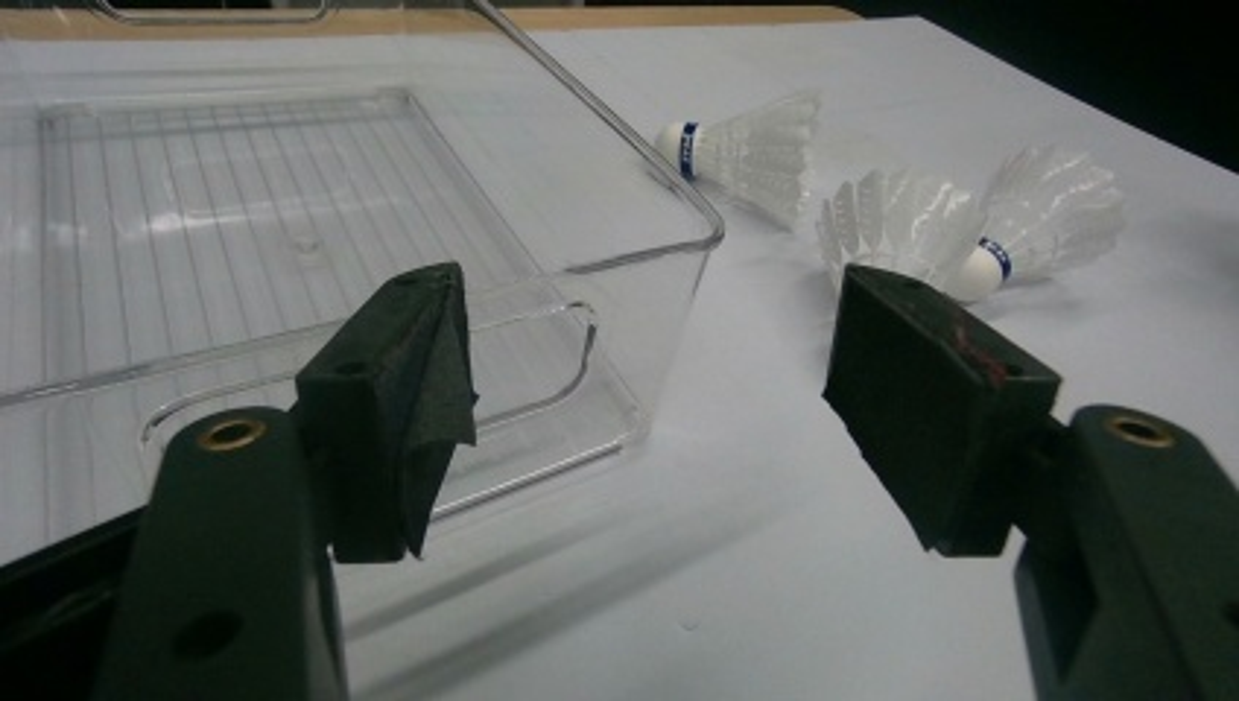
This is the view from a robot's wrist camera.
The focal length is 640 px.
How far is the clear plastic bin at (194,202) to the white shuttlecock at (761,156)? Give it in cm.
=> 23.2 centimetres
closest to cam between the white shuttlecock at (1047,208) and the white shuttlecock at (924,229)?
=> the white shuttlecock at (924,229)
